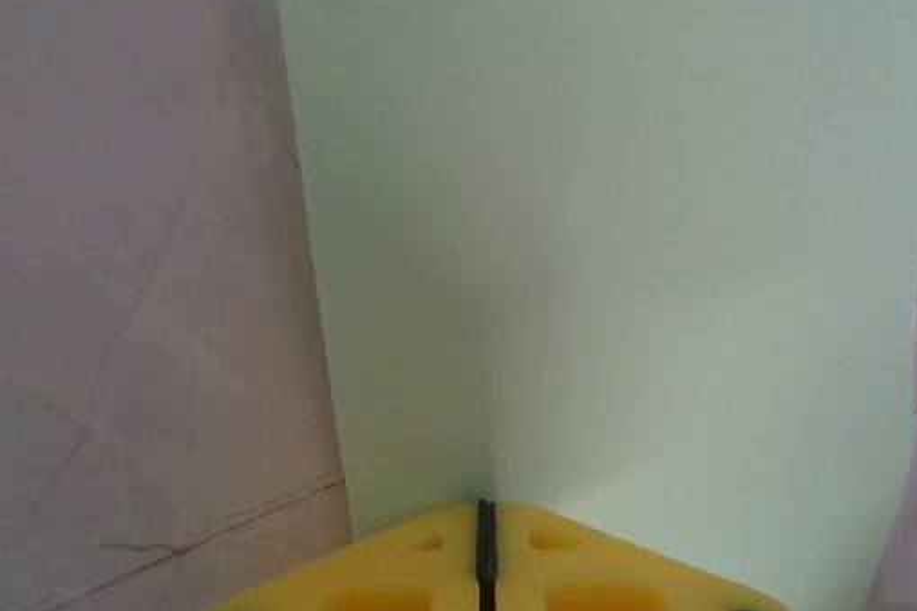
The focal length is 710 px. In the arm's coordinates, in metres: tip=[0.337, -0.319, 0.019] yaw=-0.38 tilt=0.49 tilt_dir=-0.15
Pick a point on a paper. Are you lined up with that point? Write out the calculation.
Paper: pixel (621, 174)
Going straight down, the gripper lands at: (481, 534)
Error right in the image ≈ 0.017 m
Error up in the image ≈ 0.047 m
Image right, in the arm's axes = (cos(yaw), sin(yaw)) = (cos(-0.38), sin(-0.38)) = (0.929, -0.371)
Image up, in the arm's axes = (-sin(yaw), cos(yaw)) = (0.371, 0.929)
Move = error right × image right + error up × image up = 0.017 × (0.929, -0.371) + 0.047 × (0.371, 0.929) = (0.033, 0.037) m
Goal = tip + move = (0.337, -0.319) + (0.033, 0.037) = (0.370, -0.282) m
Distance to move = √(0.033² + 0.037²) = 0.050 m
Lined up (within 0.02 m)? 0.050 ≥ 0.02, so no
